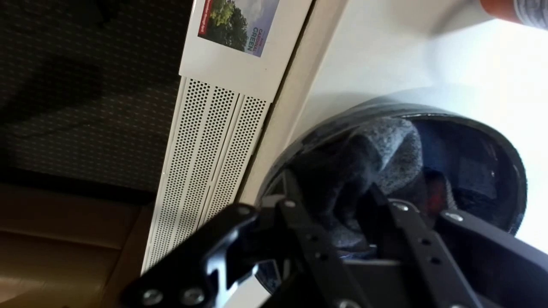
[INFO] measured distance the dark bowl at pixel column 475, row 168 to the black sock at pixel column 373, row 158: 118 mm
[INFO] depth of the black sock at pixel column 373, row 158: 158 mm
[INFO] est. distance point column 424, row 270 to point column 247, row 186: 400 mm
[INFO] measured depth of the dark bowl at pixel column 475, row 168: 227 mm
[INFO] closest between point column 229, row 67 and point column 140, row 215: point column 229, row 67
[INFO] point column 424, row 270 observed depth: 84 mm
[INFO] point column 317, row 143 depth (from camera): 184 mm
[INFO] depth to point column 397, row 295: 84 mm
